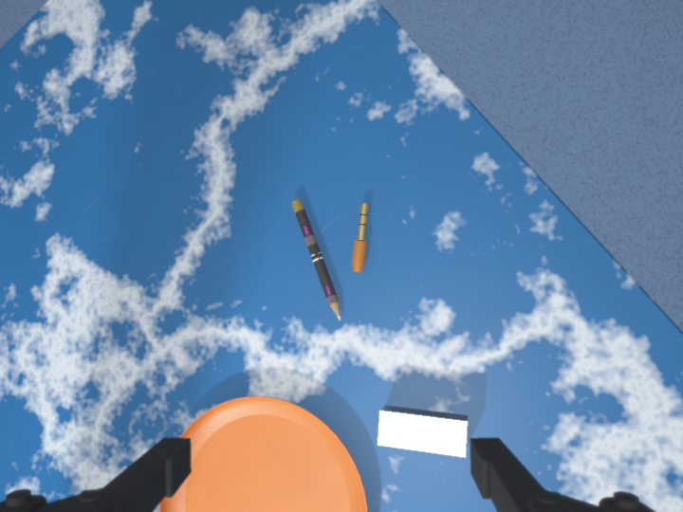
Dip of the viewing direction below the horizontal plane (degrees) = 75
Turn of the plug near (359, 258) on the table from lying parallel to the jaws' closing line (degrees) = 83
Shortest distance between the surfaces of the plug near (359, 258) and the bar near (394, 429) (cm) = 10.1
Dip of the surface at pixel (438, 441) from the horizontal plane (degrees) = 0
